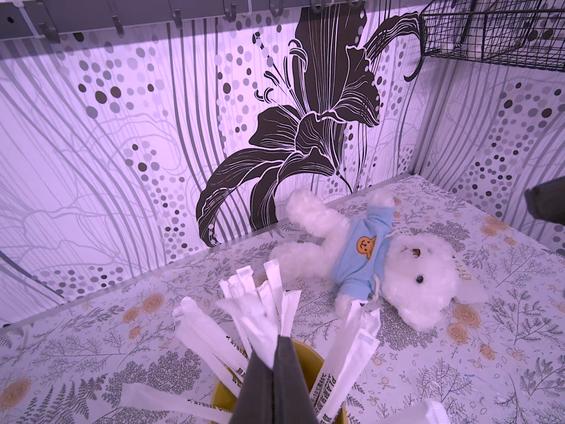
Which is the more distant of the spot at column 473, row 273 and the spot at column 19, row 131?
spot at column 473, row 273
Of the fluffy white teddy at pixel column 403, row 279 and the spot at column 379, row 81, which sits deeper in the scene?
spot at column 379, row 81
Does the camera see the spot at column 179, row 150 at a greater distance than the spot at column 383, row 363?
Yes.
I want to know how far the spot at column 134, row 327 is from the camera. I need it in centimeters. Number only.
41.6
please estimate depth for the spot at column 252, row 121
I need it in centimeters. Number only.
47.5
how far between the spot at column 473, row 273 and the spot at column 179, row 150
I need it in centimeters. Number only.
60.2
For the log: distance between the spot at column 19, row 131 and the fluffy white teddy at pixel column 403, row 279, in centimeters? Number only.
59.7
